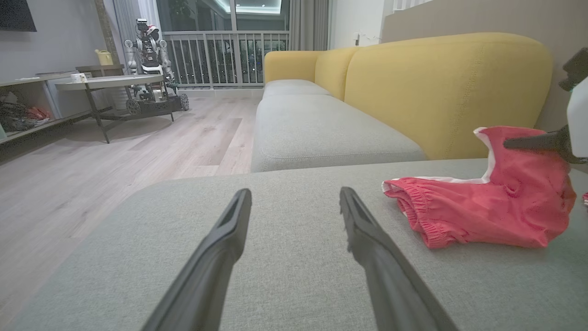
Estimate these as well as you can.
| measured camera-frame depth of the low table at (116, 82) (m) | 1.71 |
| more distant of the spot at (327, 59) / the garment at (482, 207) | spot at (327, 59) |
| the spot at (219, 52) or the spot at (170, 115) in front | spot at (170, 115) |
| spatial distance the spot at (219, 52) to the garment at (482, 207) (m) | 4.22 |
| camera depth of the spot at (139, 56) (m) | 2.40 |
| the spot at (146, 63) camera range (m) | 2.45 |
